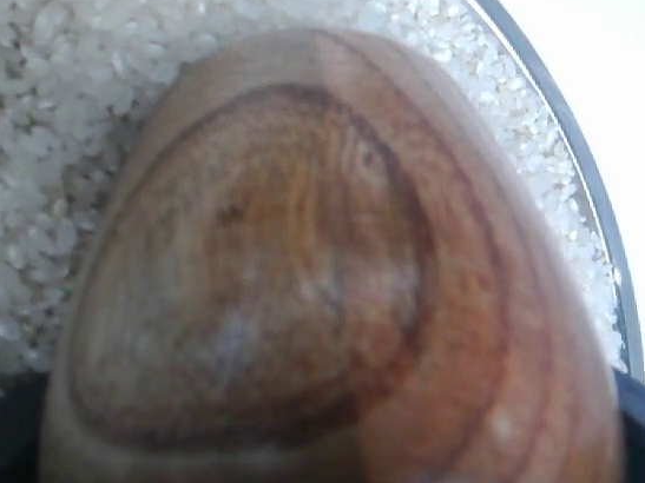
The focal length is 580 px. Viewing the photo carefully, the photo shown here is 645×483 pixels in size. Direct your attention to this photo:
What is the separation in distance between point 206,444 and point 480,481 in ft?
0.10

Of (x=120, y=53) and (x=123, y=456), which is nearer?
(x=123, y=456)

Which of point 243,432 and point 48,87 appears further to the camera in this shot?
point 48,87

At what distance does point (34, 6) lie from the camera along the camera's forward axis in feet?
0.30

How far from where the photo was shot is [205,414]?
0.203 ft

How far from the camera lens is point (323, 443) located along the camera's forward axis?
0.195 ft

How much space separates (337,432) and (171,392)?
1.9cm

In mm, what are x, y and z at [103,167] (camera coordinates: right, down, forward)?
(-38, -13, 100)

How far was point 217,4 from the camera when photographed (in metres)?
0.11

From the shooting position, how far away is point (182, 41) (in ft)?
0.34

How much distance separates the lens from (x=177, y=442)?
0.204 ft

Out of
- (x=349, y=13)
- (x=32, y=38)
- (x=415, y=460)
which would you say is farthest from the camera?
(x=349, y=13)

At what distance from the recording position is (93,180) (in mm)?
99

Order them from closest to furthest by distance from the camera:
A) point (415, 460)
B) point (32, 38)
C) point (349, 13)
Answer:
point (415, 460), point (32, 38), point (349, 13)

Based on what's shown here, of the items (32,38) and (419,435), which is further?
(32,38)

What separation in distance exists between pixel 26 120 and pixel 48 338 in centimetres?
3.5

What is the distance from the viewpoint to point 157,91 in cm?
10.4

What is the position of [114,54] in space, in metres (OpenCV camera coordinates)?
(-0.035, -0.032, 0.098)

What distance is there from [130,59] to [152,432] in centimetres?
6.5

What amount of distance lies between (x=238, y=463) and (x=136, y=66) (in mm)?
71

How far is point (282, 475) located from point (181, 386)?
0.047 ft

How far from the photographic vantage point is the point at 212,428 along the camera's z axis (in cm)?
6.1

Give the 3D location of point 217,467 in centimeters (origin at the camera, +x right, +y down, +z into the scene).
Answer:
(-1.1, 2.3, 6.1)
